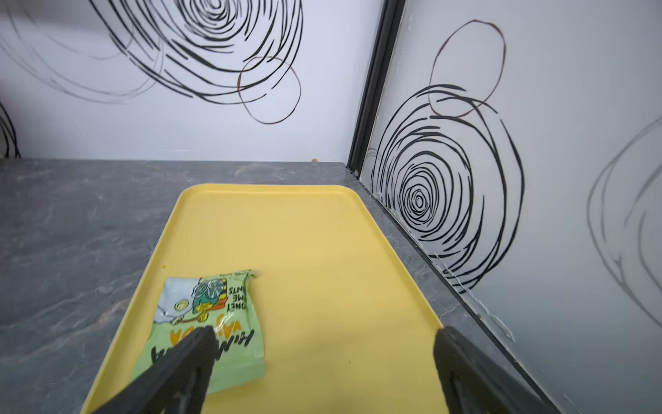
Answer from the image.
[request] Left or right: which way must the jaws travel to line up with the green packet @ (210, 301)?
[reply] Left.
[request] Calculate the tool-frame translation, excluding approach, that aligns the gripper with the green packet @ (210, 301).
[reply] 104mm to the left; 76mm down.
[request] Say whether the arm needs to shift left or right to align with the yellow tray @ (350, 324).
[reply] Right.
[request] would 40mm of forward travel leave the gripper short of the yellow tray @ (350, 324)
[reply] Yep.
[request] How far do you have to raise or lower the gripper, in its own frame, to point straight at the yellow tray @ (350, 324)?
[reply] 101mm down.
